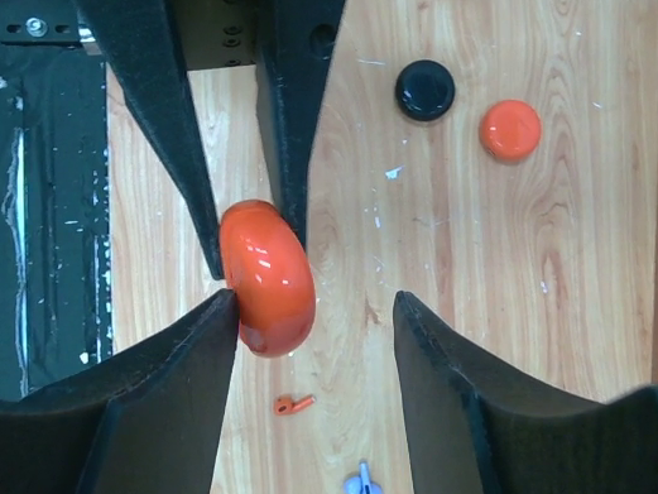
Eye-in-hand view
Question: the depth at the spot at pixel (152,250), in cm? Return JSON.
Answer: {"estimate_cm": 38.6}

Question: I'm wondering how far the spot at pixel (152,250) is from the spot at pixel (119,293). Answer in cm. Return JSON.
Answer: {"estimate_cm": 4.2}

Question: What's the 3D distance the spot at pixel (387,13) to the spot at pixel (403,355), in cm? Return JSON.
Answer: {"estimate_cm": 35.5}

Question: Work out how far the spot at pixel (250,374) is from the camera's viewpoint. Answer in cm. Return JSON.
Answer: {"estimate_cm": 39.1}

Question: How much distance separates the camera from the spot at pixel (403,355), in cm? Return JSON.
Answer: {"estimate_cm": 13.1}

